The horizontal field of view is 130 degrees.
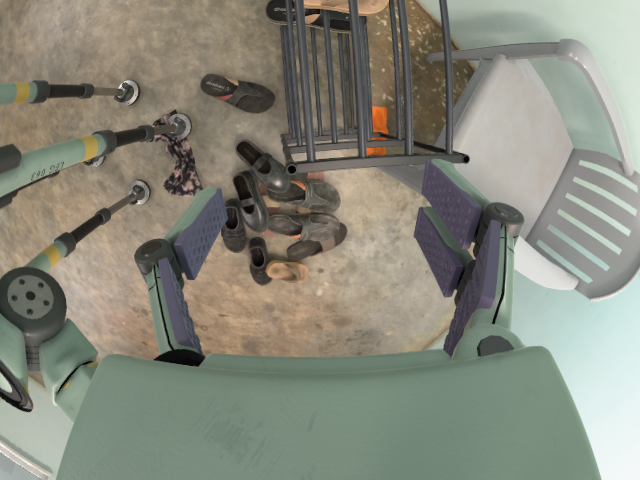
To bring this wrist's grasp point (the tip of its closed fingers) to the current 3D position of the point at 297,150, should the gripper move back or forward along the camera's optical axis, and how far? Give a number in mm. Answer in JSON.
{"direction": "forward", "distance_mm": 415}

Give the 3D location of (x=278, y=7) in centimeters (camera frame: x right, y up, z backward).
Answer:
(-10.5, 58.9, -53.7)

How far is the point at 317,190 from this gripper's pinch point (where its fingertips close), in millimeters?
871

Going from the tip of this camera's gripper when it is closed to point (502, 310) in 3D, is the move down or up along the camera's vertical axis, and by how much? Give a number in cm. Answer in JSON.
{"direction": "down", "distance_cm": 3.0}

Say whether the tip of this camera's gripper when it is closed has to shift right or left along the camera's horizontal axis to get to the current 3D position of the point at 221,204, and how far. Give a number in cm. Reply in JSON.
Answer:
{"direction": "left", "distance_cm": 5.0}

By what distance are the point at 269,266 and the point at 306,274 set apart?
18.7 cm

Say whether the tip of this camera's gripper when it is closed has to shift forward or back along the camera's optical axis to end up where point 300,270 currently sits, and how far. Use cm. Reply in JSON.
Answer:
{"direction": "forward", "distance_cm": 100.7}

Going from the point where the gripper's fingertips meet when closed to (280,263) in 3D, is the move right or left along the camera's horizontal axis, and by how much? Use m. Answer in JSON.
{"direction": "left", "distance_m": 0.151}

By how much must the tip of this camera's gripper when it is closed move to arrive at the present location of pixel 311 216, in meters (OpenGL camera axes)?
(-0.032, 0.070, -0.876)

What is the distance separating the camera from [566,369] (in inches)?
31.85

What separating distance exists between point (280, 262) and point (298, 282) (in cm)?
14.7

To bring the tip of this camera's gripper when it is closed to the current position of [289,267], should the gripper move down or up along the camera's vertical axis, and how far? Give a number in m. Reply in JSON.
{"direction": "down", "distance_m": 0.120}

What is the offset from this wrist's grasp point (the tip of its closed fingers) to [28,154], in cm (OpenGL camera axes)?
(-39.0, 9.9, -8.7)

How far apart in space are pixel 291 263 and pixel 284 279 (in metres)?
0.073

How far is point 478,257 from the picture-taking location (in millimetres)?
78

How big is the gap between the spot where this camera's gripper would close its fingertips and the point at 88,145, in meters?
0.479

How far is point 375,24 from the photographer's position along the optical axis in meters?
0.788

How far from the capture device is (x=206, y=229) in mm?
114

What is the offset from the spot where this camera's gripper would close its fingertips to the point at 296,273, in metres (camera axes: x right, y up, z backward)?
(-0.093, -0.145, -0.958)

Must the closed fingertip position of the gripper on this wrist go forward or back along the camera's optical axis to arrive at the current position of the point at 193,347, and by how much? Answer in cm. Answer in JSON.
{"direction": "back", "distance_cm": 6.6}
